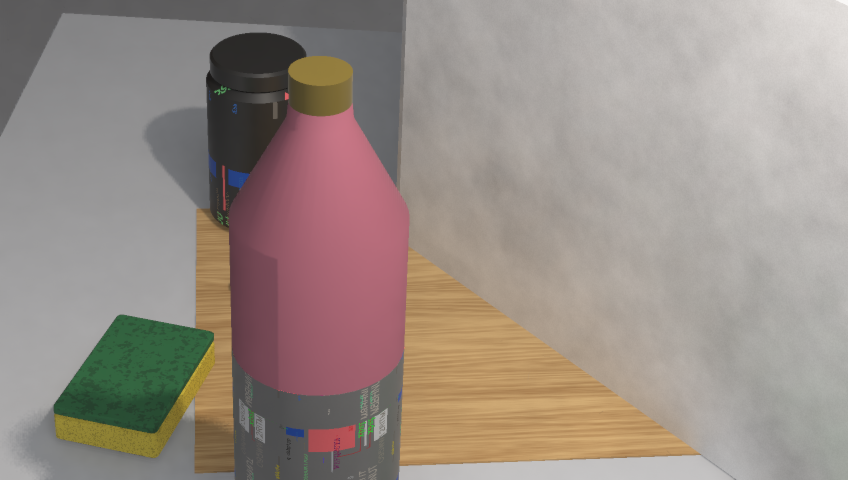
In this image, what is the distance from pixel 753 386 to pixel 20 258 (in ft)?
1.71

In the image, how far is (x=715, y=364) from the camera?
3.436 ft

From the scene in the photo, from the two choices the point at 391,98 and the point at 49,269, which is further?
the point at 391,98

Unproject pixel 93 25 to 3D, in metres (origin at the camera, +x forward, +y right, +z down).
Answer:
(1.544, -0.287, -0.187)

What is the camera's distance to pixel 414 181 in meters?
1.23

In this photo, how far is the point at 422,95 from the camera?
3.915 feet

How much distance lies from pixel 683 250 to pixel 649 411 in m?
0.13

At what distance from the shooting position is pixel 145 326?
3.705 feet

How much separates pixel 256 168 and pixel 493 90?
31.4cm

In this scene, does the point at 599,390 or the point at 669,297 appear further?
the point at 599,390

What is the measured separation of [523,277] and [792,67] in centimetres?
29.9

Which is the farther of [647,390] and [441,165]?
[441,165]

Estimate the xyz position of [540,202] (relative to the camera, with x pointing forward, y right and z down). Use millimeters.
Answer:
(1129, 74, -24)

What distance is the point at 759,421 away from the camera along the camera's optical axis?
1033 mm

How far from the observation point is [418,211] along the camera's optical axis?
1242mm

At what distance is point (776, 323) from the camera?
995mm

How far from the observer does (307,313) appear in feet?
2.77
